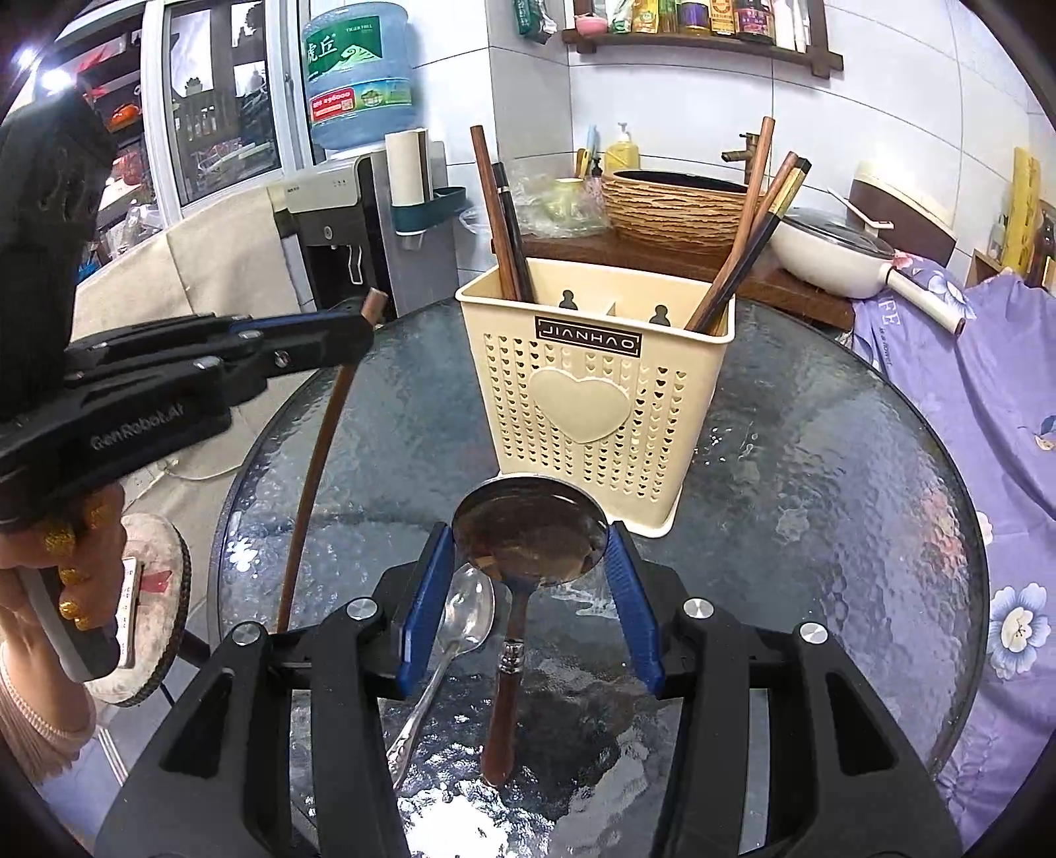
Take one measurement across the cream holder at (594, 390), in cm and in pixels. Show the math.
True size ~ 13.3 cm
Edges: (470, 342), (704, 418)
Apparent size = sqrt((704 - 470)**2 + (418 - 342)**2) = 246 px
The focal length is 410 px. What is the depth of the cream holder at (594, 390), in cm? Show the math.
Distance from the camera = focal length * true size / apparent size = 410 * 13.3 / 246 = 22.2 cm
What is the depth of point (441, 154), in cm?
84.1
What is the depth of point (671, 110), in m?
0.828
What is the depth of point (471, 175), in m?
0.851
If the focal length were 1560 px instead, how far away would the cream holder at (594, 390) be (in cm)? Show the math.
Distance from the camera = focal length * true size / apparent size = 1560 * 13.3 / 246 = 84.3 cm
